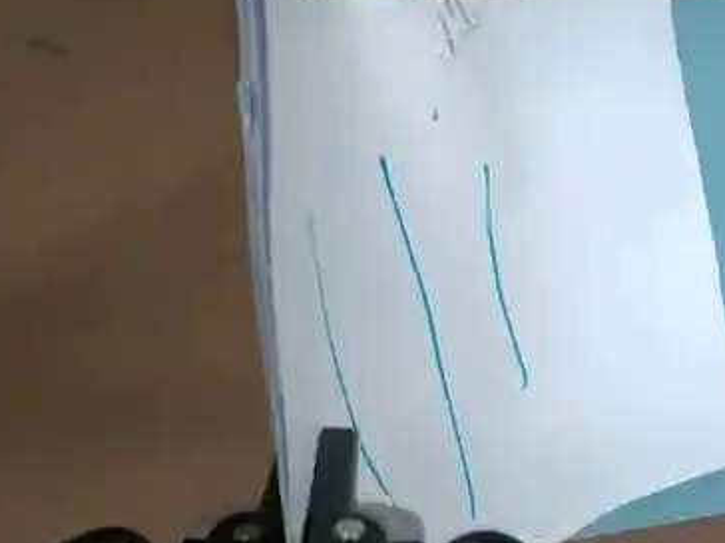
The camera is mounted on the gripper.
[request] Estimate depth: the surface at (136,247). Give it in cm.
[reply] 31.7 cm
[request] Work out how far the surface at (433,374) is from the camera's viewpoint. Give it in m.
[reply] 0.240 m
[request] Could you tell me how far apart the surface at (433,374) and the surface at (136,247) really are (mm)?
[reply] 144 mm
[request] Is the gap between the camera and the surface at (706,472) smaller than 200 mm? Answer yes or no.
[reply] no
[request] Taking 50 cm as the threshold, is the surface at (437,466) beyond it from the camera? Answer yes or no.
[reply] no
